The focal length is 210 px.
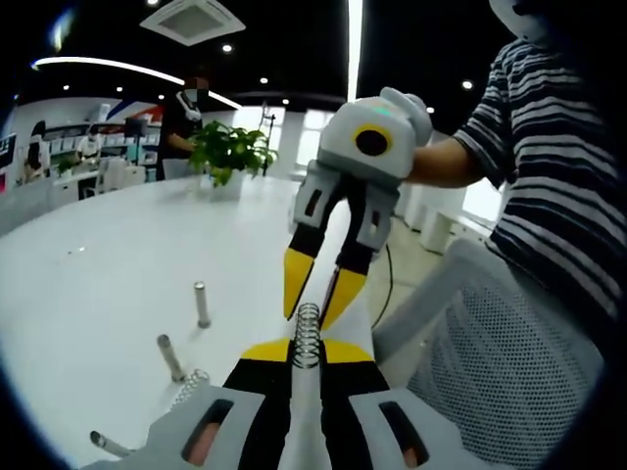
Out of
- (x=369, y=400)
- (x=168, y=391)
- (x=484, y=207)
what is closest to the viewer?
(x=369, y=400)

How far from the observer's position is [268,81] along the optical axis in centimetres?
341.7

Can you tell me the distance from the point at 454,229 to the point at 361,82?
3083 millimetres

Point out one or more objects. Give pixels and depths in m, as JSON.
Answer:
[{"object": "leafy green potted plant", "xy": [227, 151], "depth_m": 0.705}]

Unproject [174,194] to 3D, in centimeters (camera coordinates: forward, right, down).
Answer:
(76.3, -60.4, -21.5)

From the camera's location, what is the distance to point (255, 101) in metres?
4.094

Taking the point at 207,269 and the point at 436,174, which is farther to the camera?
the point at 207,269

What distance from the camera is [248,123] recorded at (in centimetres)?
438.9

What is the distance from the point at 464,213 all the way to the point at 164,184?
15.923 ft

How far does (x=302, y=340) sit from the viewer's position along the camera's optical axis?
0.368 ft

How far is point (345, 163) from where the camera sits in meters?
0.158

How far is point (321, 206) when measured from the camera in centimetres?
16.0

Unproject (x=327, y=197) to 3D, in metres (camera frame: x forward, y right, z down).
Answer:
(0.163, 0.013, -0.036)

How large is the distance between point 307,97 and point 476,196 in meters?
4.188

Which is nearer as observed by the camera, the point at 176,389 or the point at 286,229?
the point at 176,389

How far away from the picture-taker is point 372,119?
117 millimetres

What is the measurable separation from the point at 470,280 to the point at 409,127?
17.6 centimetres

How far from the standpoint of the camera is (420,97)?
2.769m
